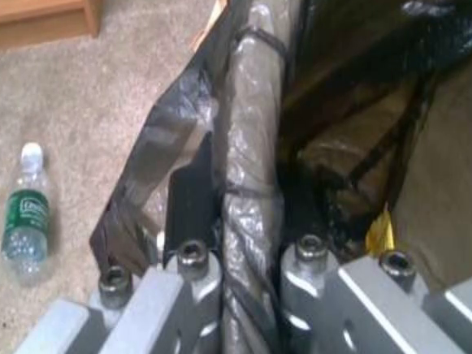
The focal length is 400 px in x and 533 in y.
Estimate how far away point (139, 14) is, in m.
0.87
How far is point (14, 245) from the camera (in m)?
0.57
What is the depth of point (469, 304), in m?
0.08
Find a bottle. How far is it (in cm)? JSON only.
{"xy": [23, 246], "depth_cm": 58.0}
